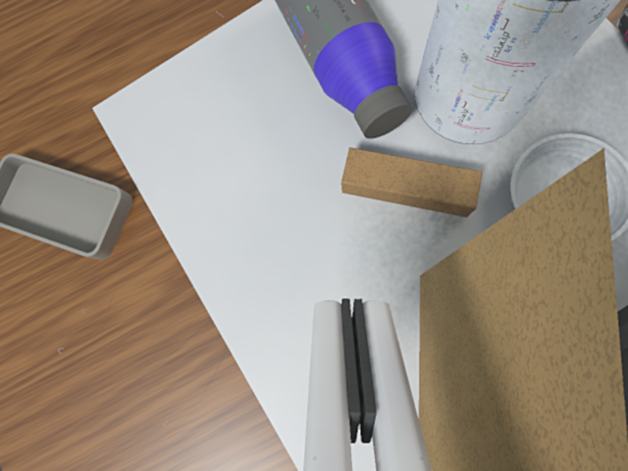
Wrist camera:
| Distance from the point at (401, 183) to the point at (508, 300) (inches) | 5.4 inches |
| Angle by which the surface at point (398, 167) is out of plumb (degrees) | 90 degrees |
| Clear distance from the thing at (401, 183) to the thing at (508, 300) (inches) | 1.4 inches |
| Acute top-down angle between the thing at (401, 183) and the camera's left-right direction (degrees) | 13 degrees |
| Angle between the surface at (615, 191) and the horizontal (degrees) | 50 degrees |
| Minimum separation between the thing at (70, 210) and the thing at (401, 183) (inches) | 5.2 inches |
